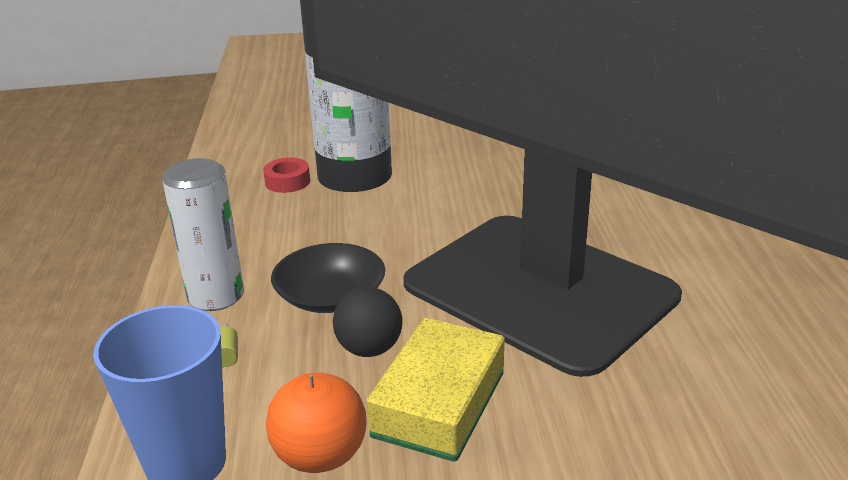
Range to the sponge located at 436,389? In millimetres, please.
643mm.
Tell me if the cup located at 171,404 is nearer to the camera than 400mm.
No.
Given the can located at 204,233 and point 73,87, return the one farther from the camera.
Point 73,87.
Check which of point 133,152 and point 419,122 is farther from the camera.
Point 133,152.
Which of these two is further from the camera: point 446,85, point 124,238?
Point 124,238.
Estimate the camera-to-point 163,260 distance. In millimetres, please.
877mm.
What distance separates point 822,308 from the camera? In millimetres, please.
780mm.
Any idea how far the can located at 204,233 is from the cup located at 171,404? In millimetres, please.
224mm.
